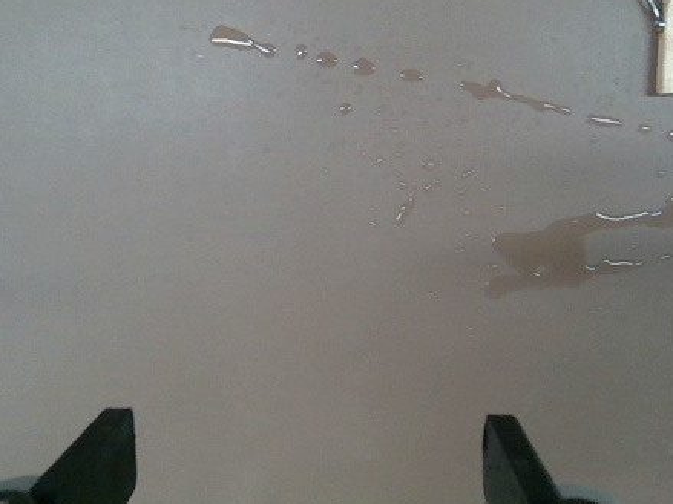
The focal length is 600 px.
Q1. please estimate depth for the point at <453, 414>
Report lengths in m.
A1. 0.652

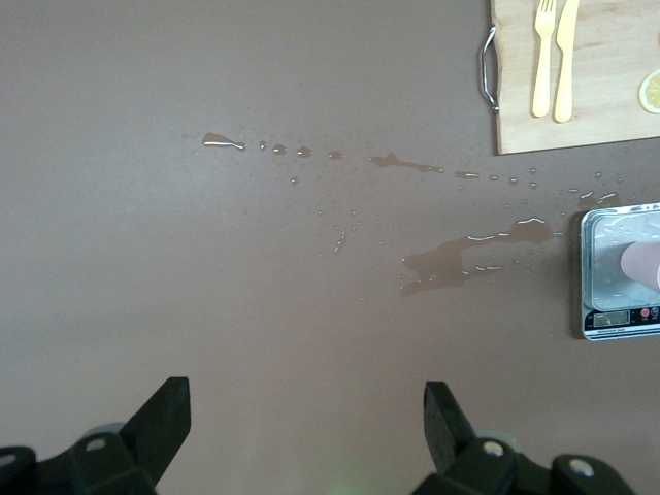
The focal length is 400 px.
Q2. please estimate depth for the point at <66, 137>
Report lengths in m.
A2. 0.589

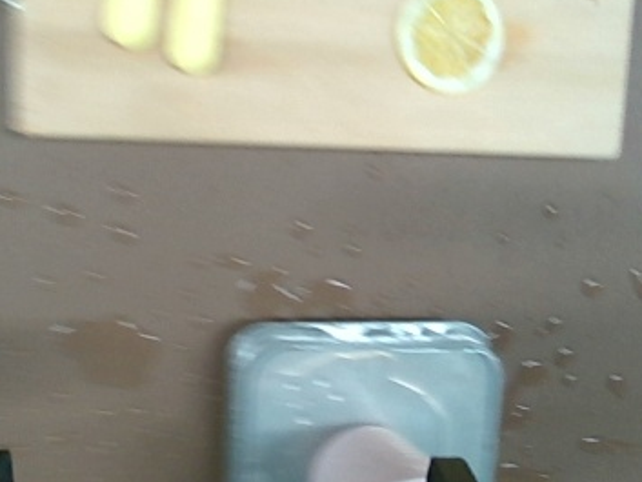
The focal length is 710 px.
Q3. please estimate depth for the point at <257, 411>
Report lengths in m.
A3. 0.365

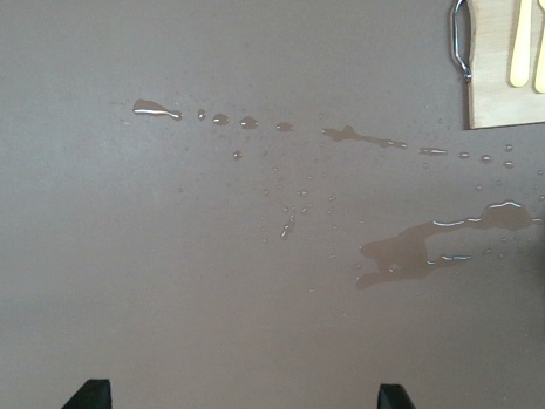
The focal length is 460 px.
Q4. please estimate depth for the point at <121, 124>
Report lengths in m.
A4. 0.600

